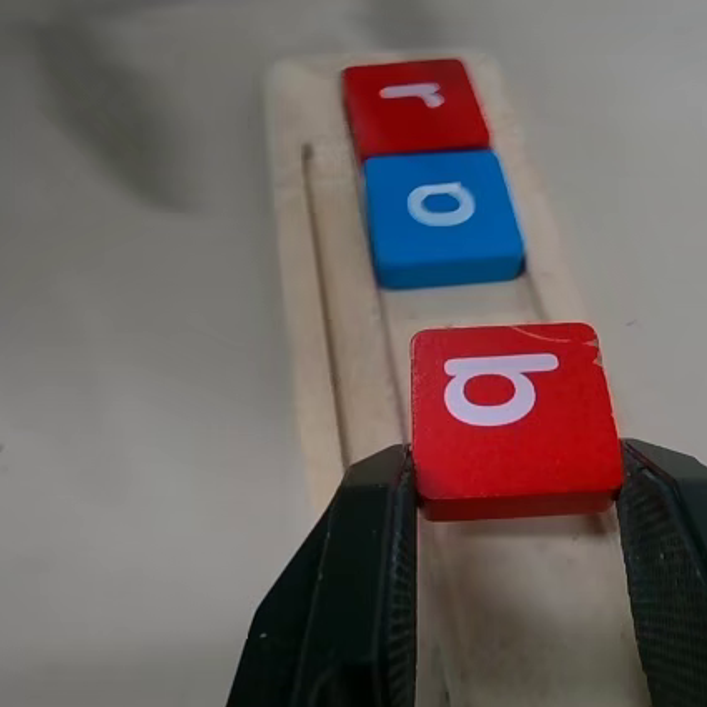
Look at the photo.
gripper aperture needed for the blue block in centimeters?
3.1 centimeters
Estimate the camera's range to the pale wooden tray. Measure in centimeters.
10.1 centimeters
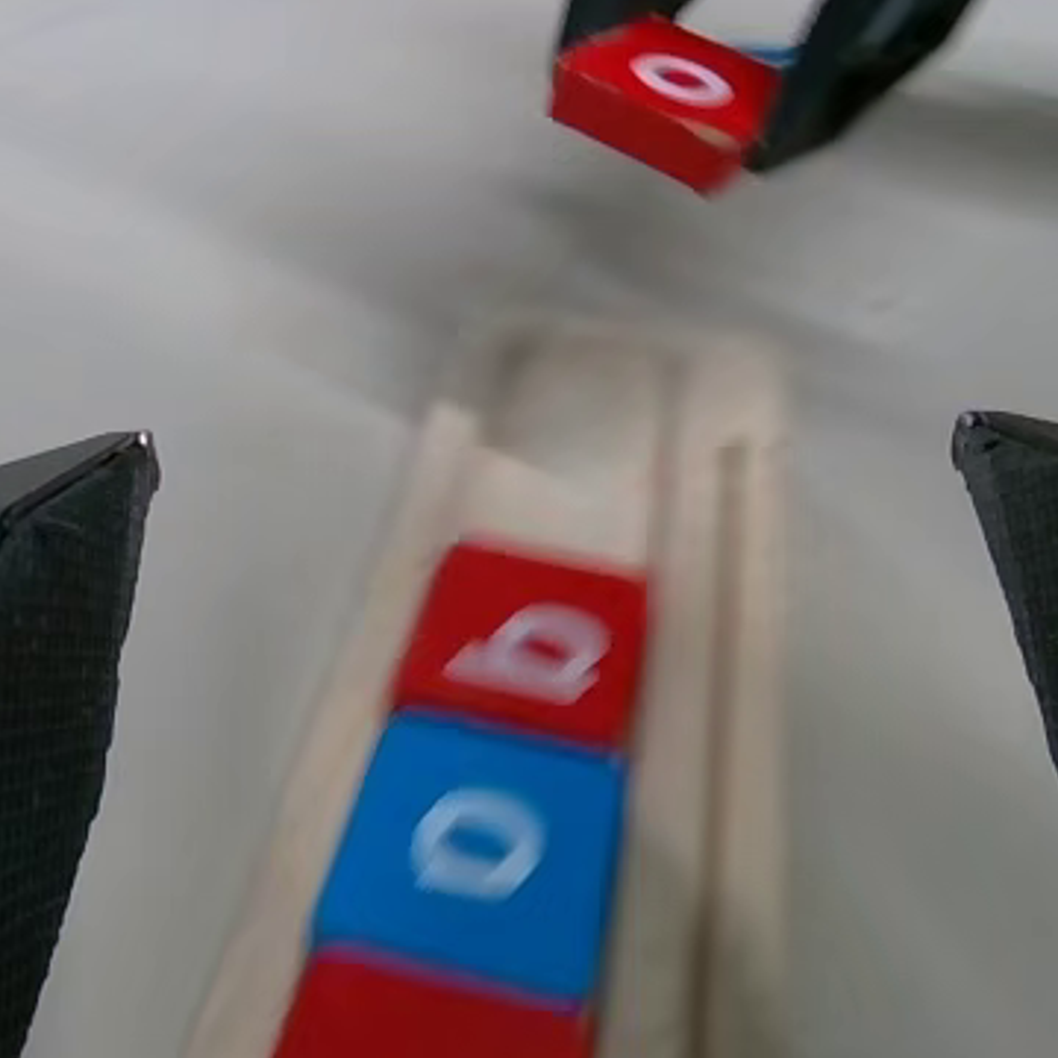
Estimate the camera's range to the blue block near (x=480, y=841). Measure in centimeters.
13.5 centimeters
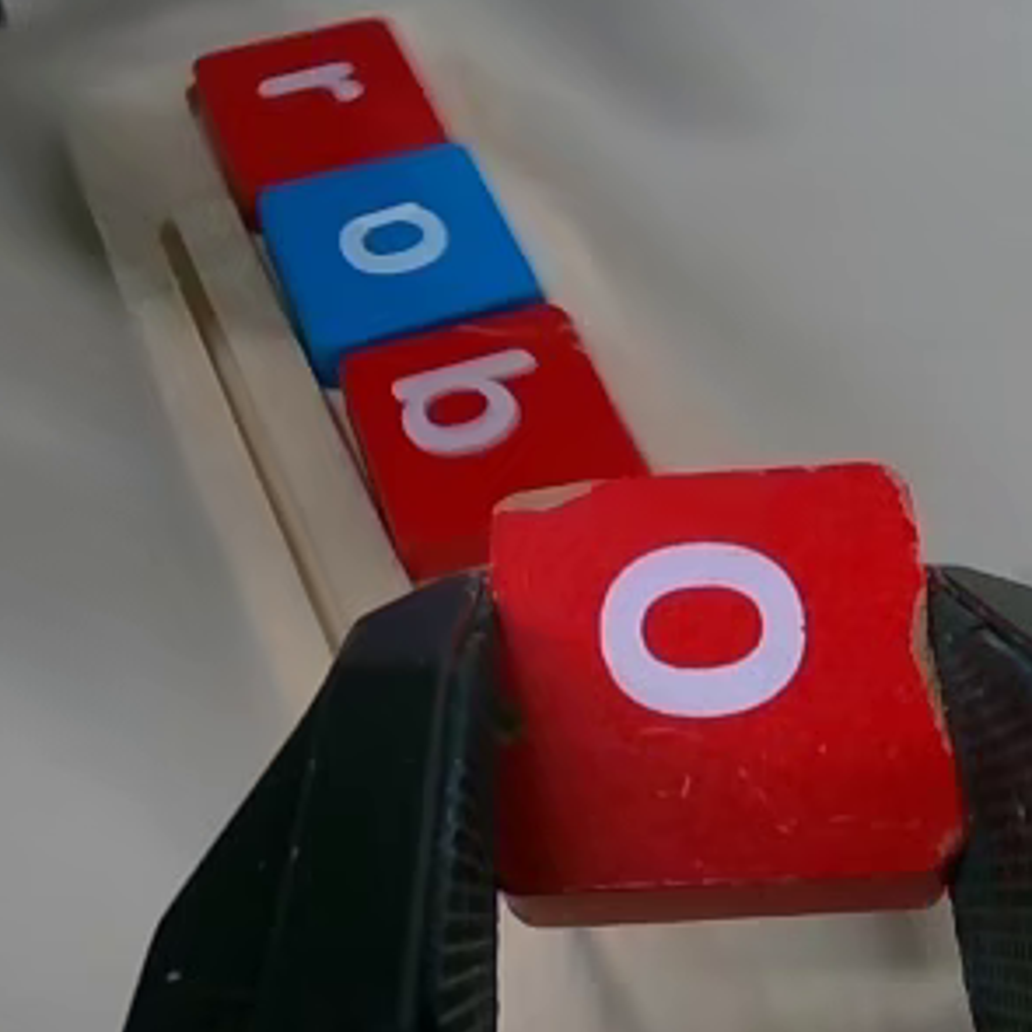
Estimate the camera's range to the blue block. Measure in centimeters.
17.8 centimeters
